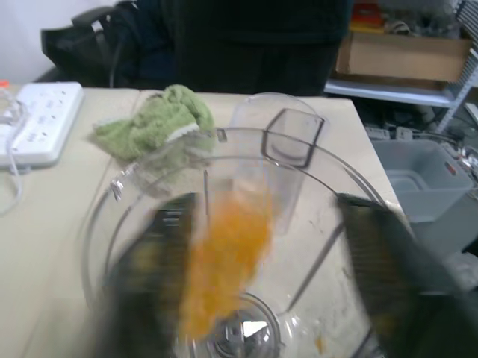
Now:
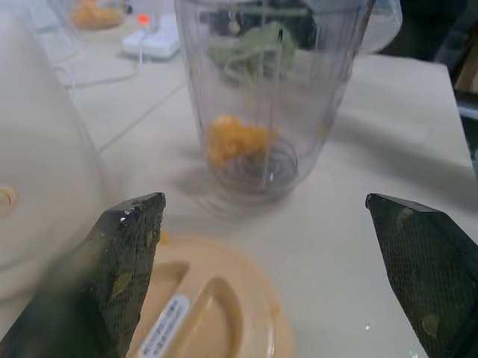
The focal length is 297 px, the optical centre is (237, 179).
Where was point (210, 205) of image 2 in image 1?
out of view
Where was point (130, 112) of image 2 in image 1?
[38, 284]
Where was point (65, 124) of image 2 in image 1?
out of view
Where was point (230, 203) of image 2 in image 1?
out of view
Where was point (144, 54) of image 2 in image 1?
[20, 165]
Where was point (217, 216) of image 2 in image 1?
out of view
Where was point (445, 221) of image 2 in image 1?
on the gripper
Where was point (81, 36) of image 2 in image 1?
out of view
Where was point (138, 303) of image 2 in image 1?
on the gripper
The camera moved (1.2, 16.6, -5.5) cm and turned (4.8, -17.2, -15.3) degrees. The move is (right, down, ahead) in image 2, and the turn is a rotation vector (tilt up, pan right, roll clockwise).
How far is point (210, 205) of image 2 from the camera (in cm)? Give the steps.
In image 1: out of view, so can't triangulate
Estimated depth ~ 26.2 cm
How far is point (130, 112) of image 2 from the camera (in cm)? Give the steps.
In image 1: (38, 284)
Lens distortion: small
Corrected for the turn = (38, 284) rotated by (-4.8, 17.2, 15.3) degrees = (124, 256)
Disparity in y = 256 - 112 = 144 px
Pixels from centre = 256 - 179 = 77 px
Depth = (focal length * move down - pixels from centre * move ahead) / disparity = (297 * 16.6 - 77 * (-5.5)) / 144 = (4930.2 - (-423.5)) / 144 = 5353.7 / 144 = 37.2 cm
